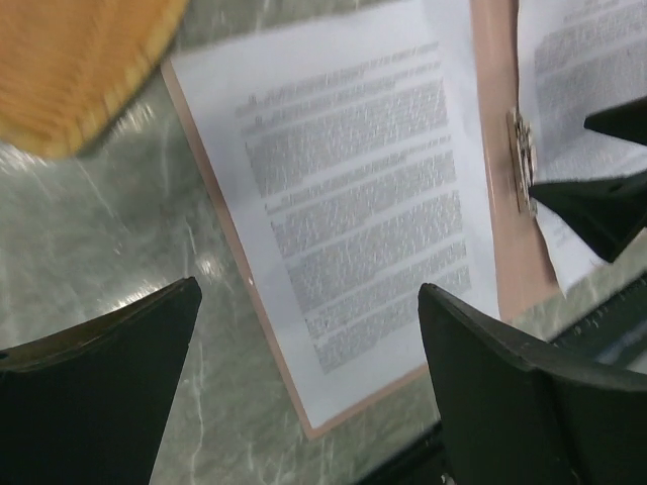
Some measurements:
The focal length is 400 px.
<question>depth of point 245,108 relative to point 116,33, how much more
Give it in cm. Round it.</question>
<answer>5cm</answer>
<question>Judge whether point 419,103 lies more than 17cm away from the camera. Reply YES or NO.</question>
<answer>YES</answer>
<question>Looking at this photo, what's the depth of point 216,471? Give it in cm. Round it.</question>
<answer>31cm</answer>
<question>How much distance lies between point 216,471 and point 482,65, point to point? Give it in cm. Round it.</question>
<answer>39cm</answer>
